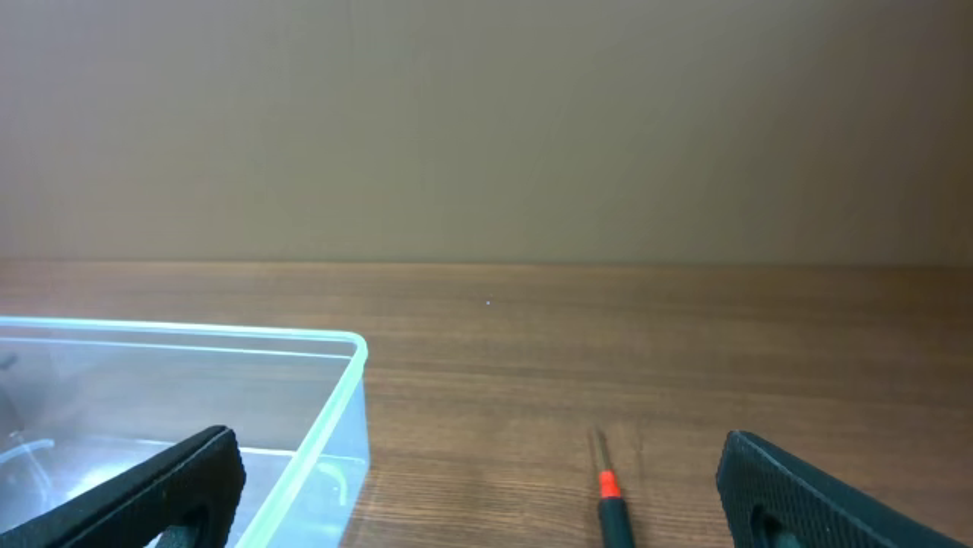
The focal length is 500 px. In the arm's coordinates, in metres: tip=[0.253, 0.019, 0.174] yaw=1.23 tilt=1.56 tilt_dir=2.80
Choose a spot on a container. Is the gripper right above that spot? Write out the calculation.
Container: pixel (116, 387)
Going straight down, the gripper lands: below the image
Gap right in the image ≈ -0.281 m
Gap up in the image ≈ 0.220 m
Image right, in the arm's axes = (cos(yaw), sin(yaw)) = (cos(1.23), sin(1.23)) = (0.334, 0.942)
Image up, in the arm's axes = (-sin(yaw), cos(yaw)) = (-0.942, 0.334)
Move = gap right × image right + gap up × image up = -0.281 × (0.334, 0.942) + 0.220 × (-0.942, 0.334) = (-0.301, -0.191) m
New position = tip + move = (0.253, 0.019) + (-0.301, -0.191) = (-0.048, -0.172) m
Distance to move = √((-0.301)² + (-0.191)²) = 0.356 m
Lined up (within 0.02 m)? 0.356 ≥ 0.02, so no
